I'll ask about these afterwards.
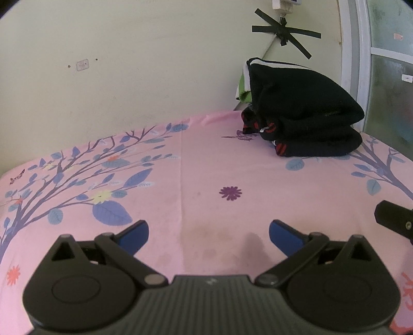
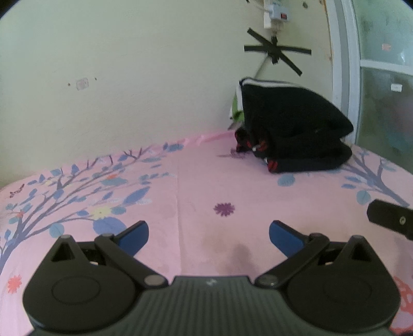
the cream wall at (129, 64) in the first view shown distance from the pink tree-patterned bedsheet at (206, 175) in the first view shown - 33 cm
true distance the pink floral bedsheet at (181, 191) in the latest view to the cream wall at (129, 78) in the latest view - 32 cm
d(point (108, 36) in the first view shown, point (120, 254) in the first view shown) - 47 cm
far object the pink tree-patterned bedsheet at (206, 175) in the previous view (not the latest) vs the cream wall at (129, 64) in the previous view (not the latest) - the cream wall
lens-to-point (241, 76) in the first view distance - 39 cm
